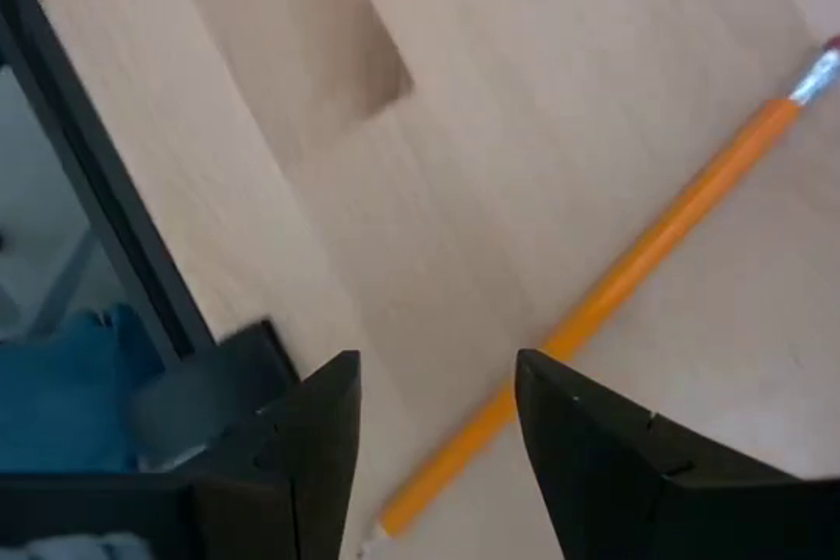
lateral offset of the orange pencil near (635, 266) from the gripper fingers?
Right 58mm.

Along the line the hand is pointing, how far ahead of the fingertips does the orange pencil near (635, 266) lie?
35mm.

